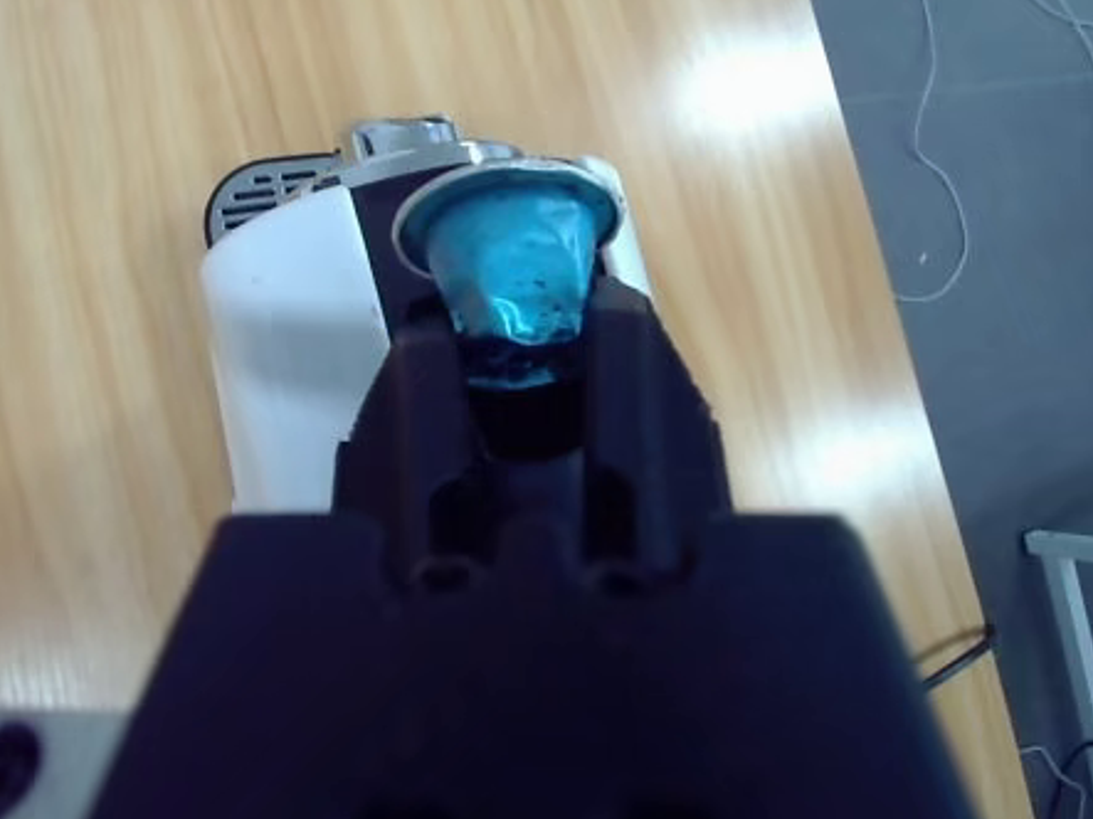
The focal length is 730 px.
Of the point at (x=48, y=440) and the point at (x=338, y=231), the point at (x=338, y=231) is higher.
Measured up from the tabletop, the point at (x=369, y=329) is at 215 millimeters.
